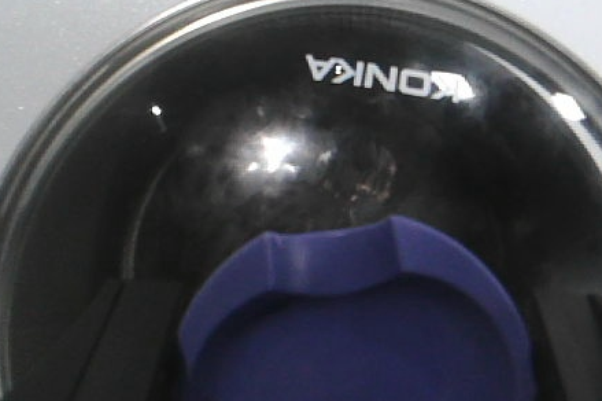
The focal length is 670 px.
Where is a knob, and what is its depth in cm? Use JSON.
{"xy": [354, 376], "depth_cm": 9.6}
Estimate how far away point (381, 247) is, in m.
0.098
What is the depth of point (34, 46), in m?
0.257
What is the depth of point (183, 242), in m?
0.212
